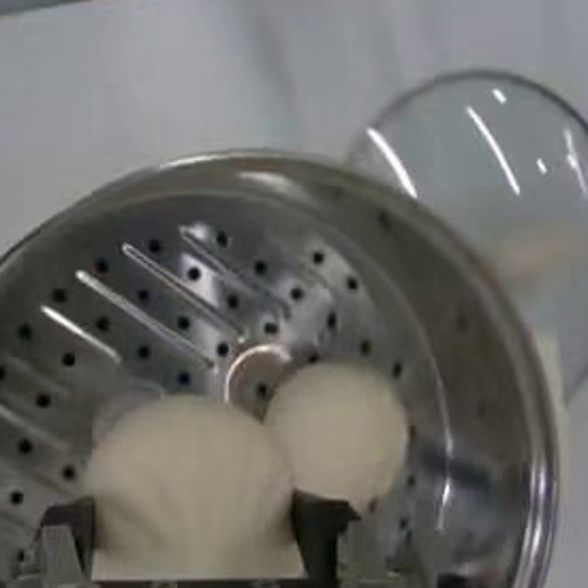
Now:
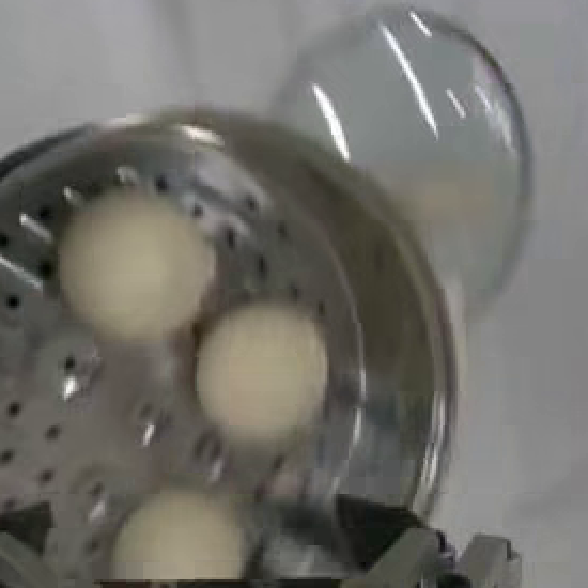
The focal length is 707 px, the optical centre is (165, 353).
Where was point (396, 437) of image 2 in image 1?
[494, 509]
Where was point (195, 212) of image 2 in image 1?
[259, 267]
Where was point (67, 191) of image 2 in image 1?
[125, 247]
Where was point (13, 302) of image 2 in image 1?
[69, 360]
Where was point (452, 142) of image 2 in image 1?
[539, 204]
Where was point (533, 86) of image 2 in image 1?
out of view
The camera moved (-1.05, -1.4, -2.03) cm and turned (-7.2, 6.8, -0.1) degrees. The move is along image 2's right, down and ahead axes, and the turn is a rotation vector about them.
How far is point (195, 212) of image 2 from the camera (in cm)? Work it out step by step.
Same point in image 1: (259, 267)
Lens distortion: small
Corrected for the turn = (259, 267) rotated by (7.2, -6.8, 0.1) degrees = (176, 176)
Shift in y = 176 − 212 = -36 px
Pixels from centre = 176 − 353 = -177 px
Depth = (focal length × move down − pixels from centre × move ahead) ÷ shift = (707 × (-1.4) − (-177) × (-2.03)) ÷ (-36) = (-989.8 − 359.31) ÷ (-36) = -1349.11 ÷ (-36) = 37.5 cm
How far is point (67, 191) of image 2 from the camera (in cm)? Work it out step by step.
Same point in image 1: (125, 247)
Lens distortion: small
Corrected for the turn = (125, 247) rotated by (7.2, -6.8, 0.1) degrees = (38, 151)
Shift in y = 151 − 191 = -40 px
Pixels from centre = 151 − 353 = -202 px
Depth = (focal length × move down − pixels from centre × move ahead) ÷ shift = (707 × (-1.4) − (-202) × (-2.03)) ÷ (-40) = (-989.8 − 410.06) ÷ (-40) = -1399.86 ÷ (-40) = 35.0 cm
